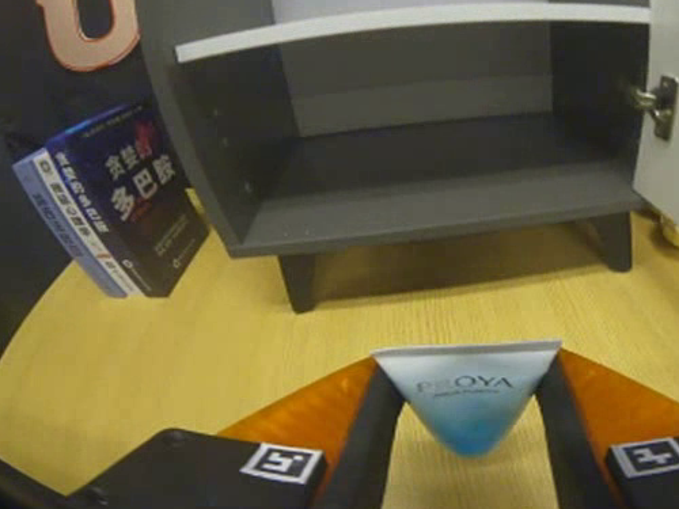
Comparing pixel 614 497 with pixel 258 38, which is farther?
pixel 258 38

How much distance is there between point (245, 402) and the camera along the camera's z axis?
397 millimetres

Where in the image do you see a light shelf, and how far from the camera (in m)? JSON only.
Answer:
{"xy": [402, 21], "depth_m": 0.266}

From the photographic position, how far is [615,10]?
0.239 metres

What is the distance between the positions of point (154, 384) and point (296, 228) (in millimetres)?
258

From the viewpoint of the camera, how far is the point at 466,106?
0.566 m

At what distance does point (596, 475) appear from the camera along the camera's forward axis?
70 millimetres

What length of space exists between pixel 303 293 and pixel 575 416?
1.257ft

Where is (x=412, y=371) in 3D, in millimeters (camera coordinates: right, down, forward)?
(22, 44, 139)

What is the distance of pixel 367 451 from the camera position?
0.321 ft

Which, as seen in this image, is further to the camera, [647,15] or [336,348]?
[336,348]

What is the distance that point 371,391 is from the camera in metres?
0.132

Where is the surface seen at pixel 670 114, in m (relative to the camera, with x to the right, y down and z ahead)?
(0.244, -0.120, 0.250)

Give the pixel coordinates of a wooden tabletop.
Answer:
[158, 368]

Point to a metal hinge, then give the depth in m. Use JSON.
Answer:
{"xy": [659, 105], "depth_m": 0.257}

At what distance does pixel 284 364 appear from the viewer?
0.424 metres

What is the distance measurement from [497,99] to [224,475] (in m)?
0.610

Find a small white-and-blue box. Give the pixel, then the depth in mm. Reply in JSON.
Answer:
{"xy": [467, 392], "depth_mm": 134}

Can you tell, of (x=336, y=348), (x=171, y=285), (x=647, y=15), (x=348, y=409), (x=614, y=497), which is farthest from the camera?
(x=171, y=285)

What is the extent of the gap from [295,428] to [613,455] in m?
0.076

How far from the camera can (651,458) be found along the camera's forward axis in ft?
0.210
